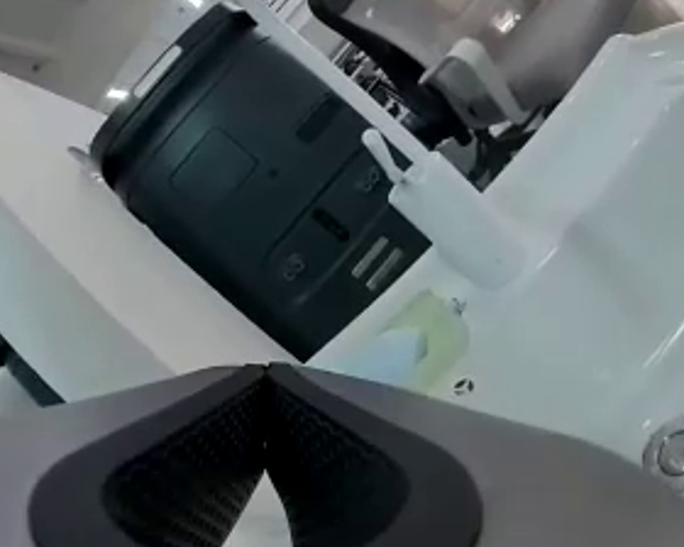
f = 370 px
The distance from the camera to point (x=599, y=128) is 28 cm.
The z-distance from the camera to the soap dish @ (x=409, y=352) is 35 cm.
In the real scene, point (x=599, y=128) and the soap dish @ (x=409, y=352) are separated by 26 cm, point to point.
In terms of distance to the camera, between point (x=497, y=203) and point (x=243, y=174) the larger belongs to point (x=243, y=174).
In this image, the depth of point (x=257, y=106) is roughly 67 cm.
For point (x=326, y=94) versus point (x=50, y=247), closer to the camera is point (x=50, y=247).
